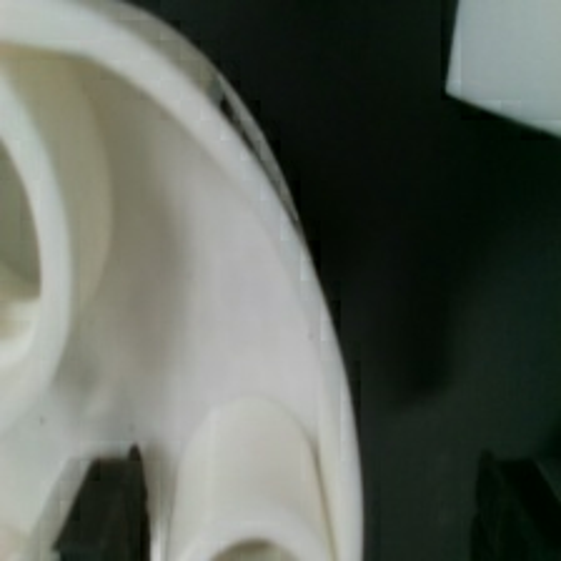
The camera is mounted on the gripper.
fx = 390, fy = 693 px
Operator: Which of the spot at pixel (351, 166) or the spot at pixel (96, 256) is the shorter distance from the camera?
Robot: The spot at pixel (96, 256).
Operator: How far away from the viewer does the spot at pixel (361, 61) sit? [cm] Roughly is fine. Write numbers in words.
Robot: Eight centimetres.
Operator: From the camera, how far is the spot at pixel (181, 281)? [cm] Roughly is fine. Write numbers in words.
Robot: Eight centimetres.
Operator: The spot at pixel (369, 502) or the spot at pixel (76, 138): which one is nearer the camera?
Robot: The spot at pixel (76, 138).
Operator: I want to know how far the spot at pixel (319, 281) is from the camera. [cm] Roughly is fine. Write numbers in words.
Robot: Nine centimetres.
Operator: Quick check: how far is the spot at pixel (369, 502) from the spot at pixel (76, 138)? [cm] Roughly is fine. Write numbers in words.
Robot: Eight centimetres.
